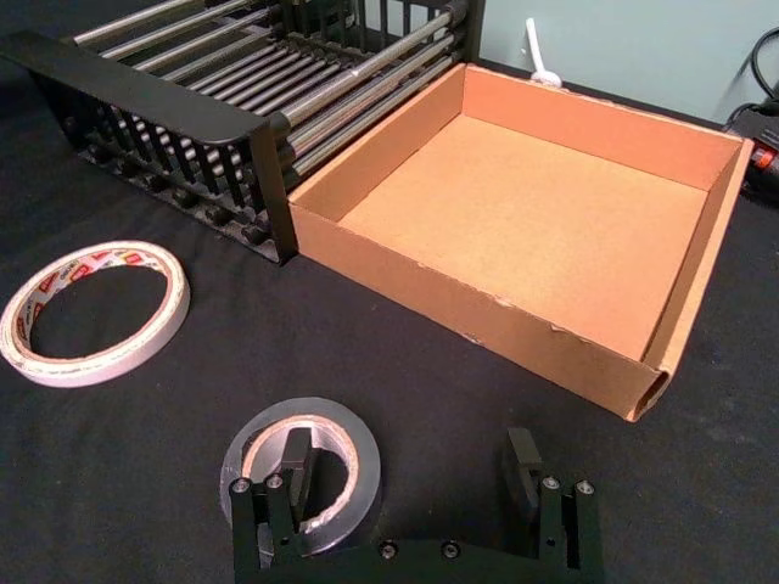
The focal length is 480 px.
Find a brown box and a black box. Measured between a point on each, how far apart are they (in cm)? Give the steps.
Brown box: at (464, 310), depth ≈ 22.9 cm
Black box: at (157, 104), depth ≈ 22.9 cm
Gap in the image plane ≈ 17.8 cm
Depth gap = 22.9 - 22.9 = 0.0 cm
Total distance = √(gap in the image plane² + depth gap²) = √(17.8² + 0.0²) = 17.8 cm
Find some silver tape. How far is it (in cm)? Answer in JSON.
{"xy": [358, 462], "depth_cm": 18.9}
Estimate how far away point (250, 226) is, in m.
0.27
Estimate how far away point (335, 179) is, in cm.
27.9
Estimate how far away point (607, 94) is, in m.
0.42
